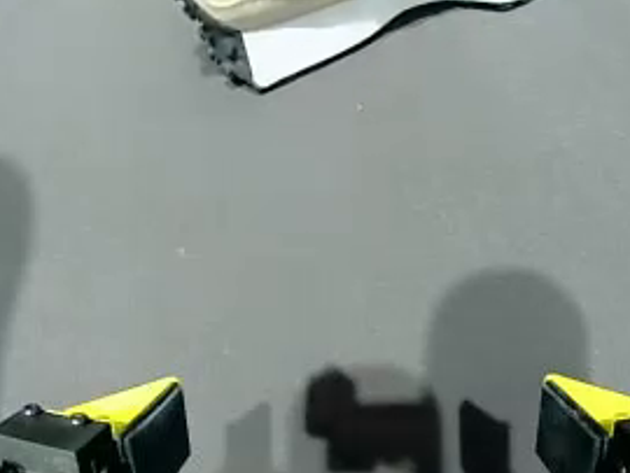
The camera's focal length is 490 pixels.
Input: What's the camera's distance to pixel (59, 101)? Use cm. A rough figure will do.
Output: Roughly 30cm from the viewpoint.
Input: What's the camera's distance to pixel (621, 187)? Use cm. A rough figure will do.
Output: Roughly 21cm from the viewpoint.
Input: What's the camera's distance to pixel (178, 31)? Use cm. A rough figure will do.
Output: Roughly 30cm from the viewpoint.
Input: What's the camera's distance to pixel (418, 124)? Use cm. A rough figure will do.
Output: Roughly 25cm from the viewpoint.
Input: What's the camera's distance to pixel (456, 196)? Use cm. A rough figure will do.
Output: Roughly 23cm from the viewpoint.
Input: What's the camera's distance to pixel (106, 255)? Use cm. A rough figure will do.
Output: Roughly 26cm from the viewpoint.
